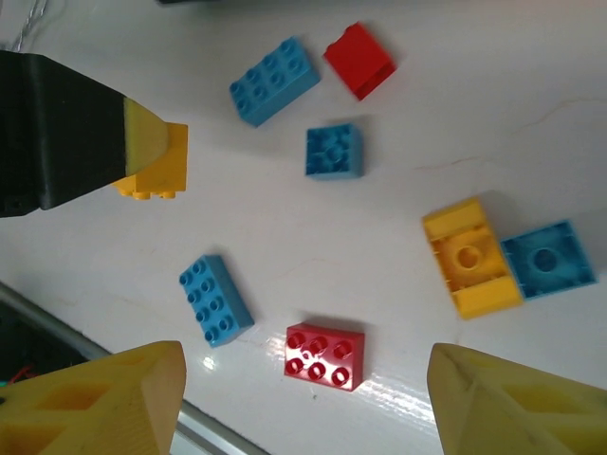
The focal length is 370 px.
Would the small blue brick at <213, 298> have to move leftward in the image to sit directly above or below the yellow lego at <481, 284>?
no
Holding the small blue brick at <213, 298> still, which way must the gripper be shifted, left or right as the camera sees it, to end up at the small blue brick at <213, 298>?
left
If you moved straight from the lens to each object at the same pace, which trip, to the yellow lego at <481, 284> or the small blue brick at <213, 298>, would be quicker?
the yellow lego
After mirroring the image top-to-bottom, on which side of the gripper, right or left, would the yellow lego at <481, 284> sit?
right
